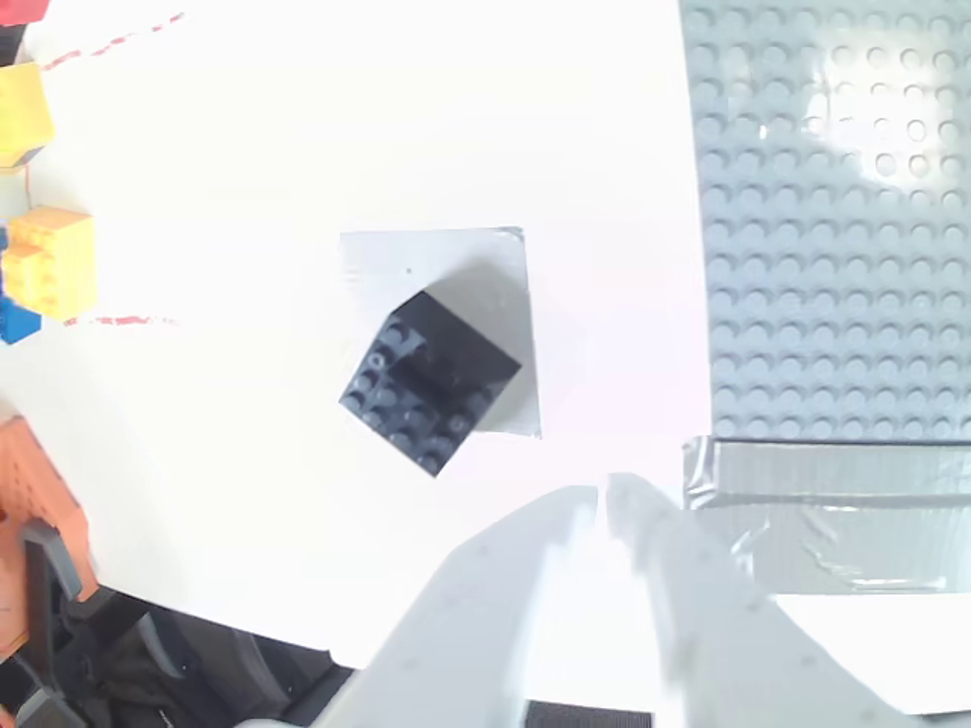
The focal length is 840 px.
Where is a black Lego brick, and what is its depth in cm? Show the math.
Location: (430, 378)
Opposite edges: (381, 436), (468, 325)
Apparent span = sqrt((468 - 381)^2 + (436 - 325)^2) = 141 px
True span ≈ 3.6 cm
Distance from the camera = focal length * true span / apparent span = 840 * 3.6 / 141 = 21.4 cm
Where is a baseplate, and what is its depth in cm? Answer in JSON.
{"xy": [830, 106], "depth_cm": 16.7}
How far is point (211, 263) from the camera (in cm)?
23.3
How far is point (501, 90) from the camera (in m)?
0.189
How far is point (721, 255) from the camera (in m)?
0.186
